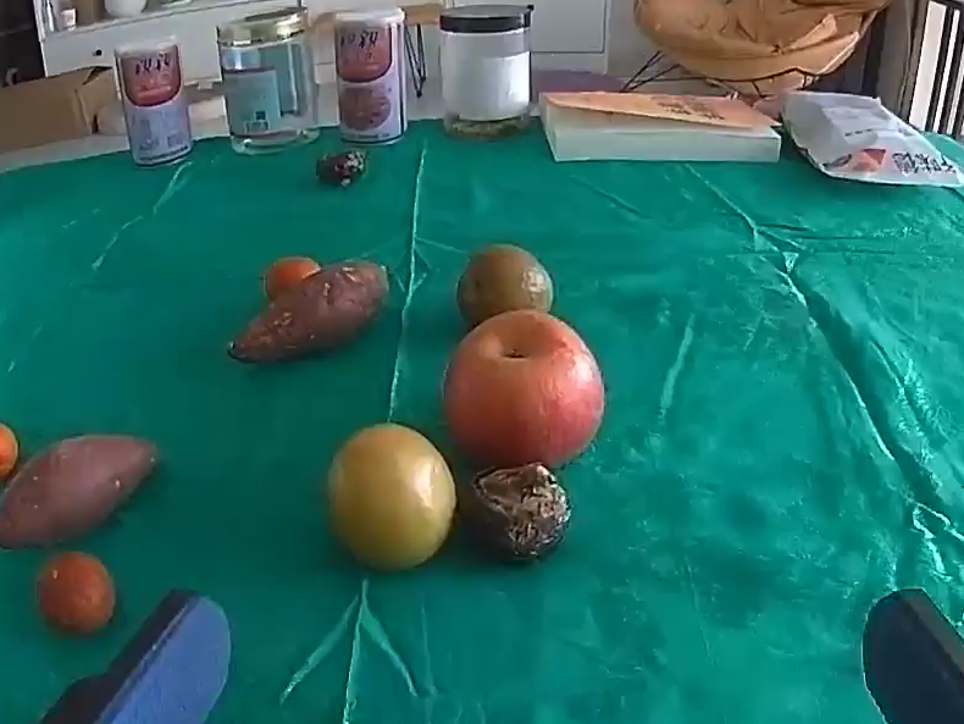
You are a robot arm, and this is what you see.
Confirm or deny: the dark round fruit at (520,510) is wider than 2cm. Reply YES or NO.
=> YES
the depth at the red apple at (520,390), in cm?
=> Approximately 29.1cm
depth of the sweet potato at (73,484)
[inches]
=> Approximately 10.3in
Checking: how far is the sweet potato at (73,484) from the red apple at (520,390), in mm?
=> Approximately 189mm
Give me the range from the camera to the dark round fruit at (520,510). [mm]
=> Approximately 274mm
